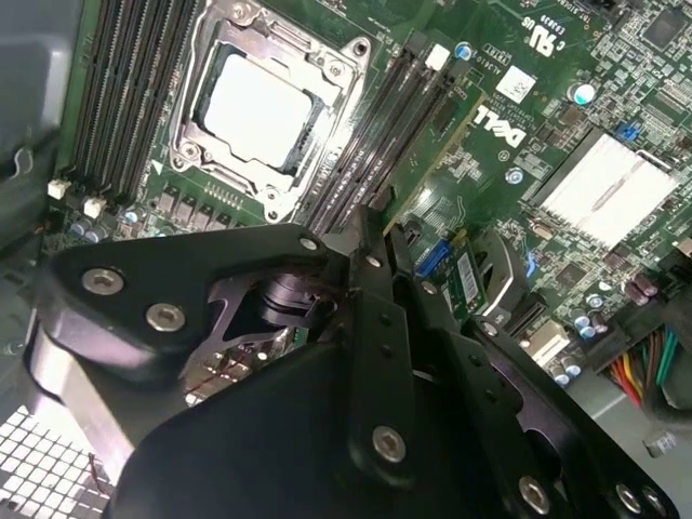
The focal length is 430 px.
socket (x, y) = (x=265, y=107)
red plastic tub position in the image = no red plastic tub in view
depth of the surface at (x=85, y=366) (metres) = 0.069
